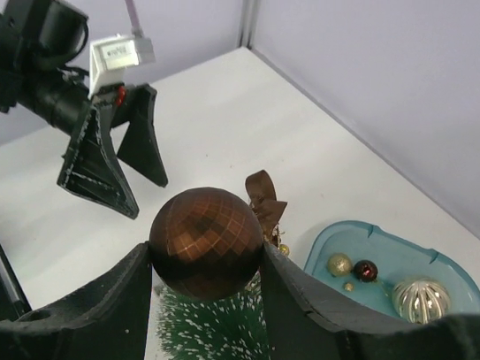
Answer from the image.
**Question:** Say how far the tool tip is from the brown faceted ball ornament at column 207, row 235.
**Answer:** 1.9 cm

